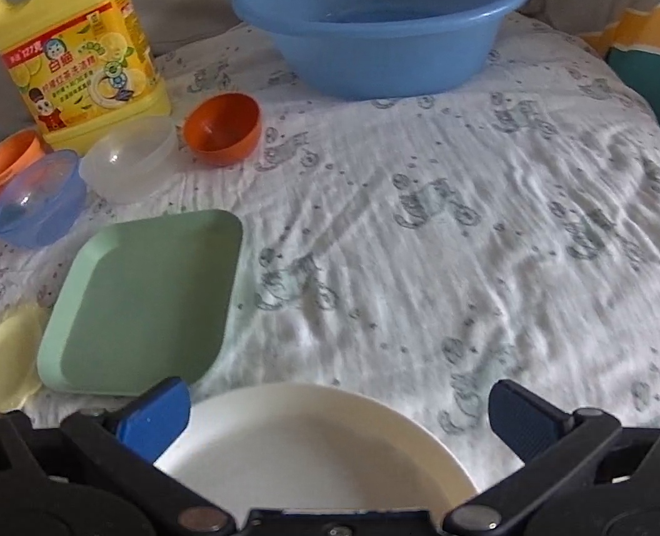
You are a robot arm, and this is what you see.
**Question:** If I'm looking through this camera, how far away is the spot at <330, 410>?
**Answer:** 20.7 cm

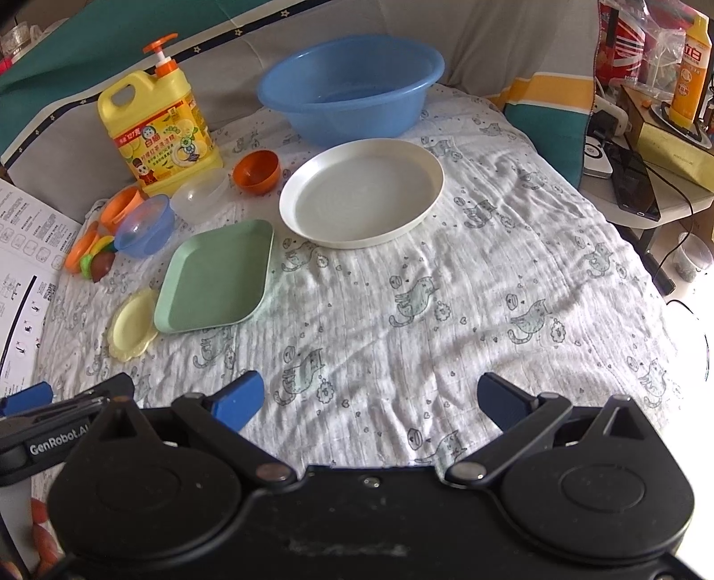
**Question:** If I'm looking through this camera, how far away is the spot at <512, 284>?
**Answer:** 27.4 cm

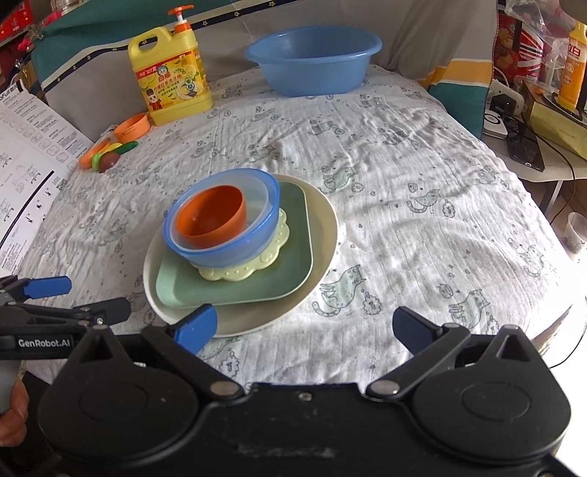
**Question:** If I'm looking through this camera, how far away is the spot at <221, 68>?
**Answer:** 56.5 cm

